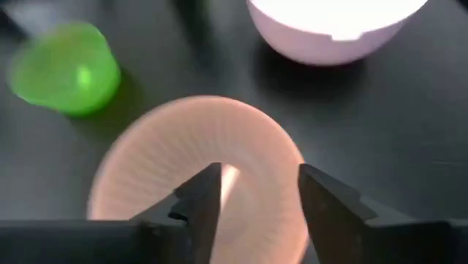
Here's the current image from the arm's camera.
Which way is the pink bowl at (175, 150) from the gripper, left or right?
Left
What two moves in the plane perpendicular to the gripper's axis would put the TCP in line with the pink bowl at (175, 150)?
75 mm left, 53 mm down
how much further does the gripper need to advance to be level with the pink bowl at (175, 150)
139 mm
